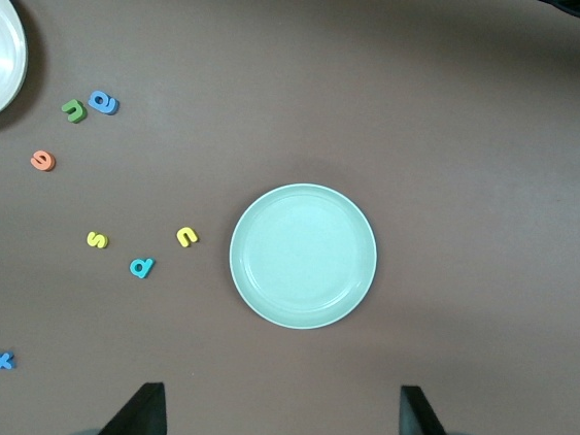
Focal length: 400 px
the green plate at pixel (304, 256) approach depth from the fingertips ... 400 mm
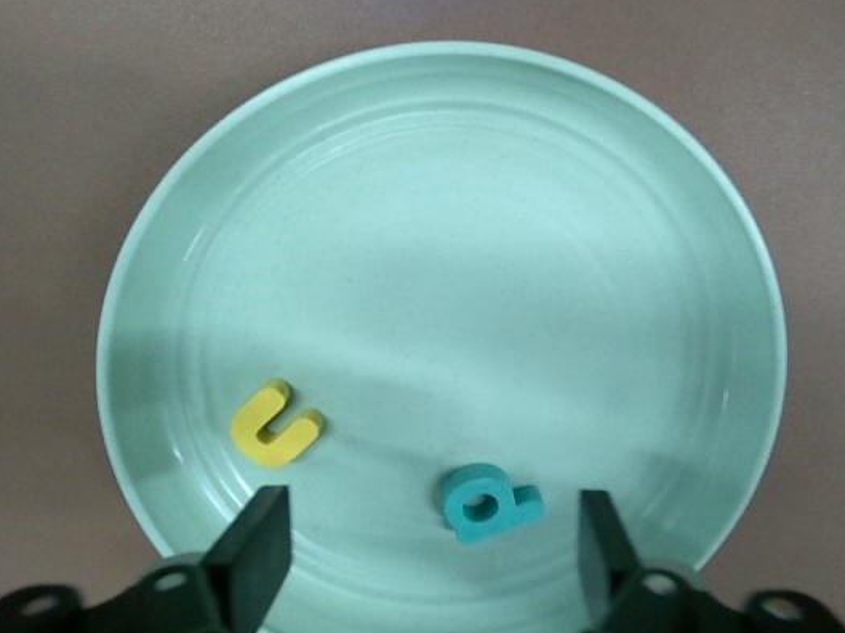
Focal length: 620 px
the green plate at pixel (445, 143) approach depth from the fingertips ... 28 mm
